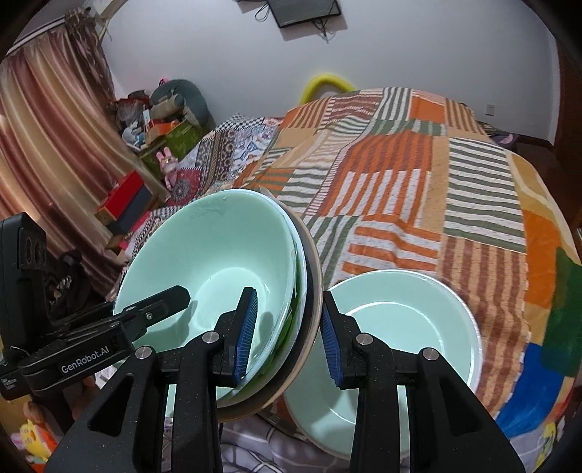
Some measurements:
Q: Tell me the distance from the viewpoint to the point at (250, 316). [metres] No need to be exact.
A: 0.09 metres
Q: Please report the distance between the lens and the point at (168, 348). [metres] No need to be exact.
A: 0.13 metres
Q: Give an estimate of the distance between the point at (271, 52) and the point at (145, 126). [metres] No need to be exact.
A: 1.04 metres
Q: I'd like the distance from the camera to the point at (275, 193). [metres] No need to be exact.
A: 0.42 metres
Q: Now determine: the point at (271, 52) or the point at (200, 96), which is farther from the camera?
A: the point at (200, 96)
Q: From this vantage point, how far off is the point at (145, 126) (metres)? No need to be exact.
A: 1.28 metres
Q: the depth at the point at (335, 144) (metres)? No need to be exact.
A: 0.47 metres
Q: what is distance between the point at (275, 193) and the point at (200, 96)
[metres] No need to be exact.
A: 1.47 metres
